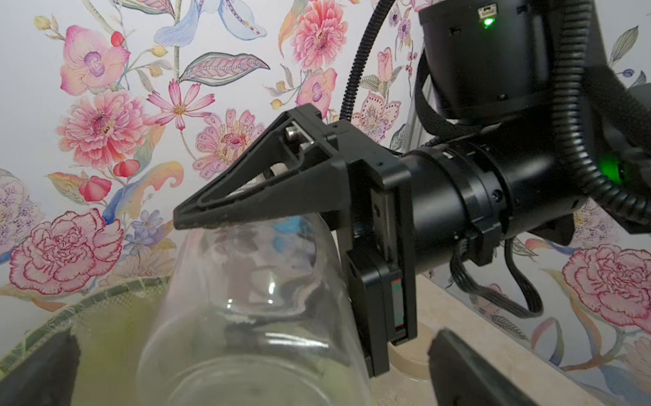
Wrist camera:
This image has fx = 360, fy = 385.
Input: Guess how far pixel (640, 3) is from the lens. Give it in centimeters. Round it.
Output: 62
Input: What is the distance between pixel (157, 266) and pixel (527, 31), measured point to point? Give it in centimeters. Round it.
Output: 62
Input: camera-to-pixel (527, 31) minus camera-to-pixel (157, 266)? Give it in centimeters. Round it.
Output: -45
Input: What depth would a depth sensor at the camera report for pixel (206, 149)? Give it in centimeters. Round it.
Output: 59
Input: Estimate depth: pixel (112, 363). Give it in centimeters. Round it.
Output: 30
